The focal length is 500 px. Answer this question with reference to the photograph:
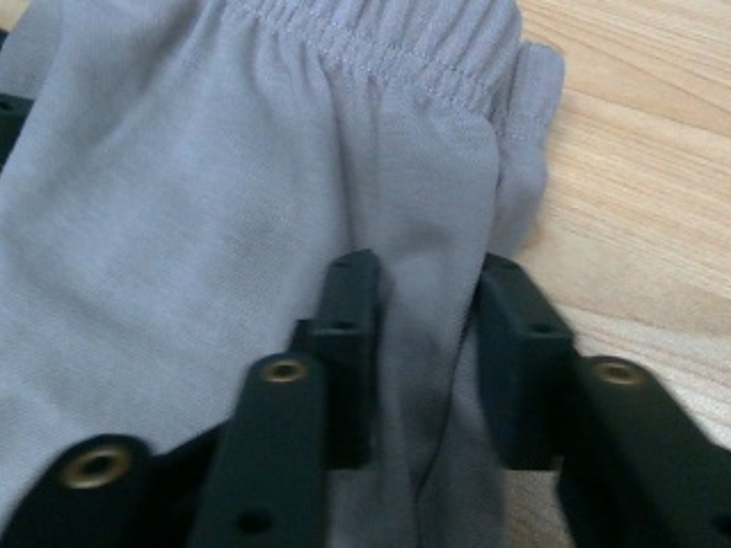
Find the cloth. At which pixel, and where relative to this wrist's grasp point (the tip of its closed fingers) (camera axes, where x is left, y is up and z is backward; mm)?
(426,320), offset (-1, -2, 21)

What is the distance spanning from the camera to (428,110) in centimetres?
12.1

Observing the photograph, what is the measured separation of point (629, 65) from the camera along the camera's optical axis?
145 millimetres

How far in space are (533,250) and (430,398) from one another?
46 millimetres

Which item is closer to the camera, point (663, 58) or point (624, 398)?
point (624, 398)

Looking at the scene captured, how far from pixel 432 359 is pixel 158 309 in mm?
54

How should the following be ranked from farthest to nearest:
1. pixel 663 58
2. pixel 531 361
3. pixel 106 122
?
1. pixel 663 58
2. pixel 106 122
3. pixel 531 361

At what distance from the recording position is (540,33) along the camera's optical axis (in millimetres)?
152

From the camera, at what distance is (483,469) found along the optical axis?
81mm

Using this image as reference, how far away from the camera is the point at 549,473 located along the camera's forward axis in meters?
0.081

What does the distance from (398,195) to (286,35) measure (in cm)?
6.8

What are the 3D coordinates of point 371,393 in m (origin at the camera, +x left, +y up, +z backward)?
(-0.001, -0.020, -0.083)

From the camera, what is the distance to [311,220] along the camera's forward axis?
104 mm

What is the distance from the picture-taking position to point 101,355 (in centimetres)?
9.4

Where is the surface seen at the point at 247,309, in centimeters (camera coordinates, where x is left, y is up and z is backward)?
(2.3, -0.7, -9.6)

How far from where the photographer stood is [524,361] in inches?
2.84

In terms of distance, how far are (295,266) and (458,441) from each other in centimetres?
4.5

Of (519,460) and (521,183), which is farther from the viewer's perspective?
(521,183)
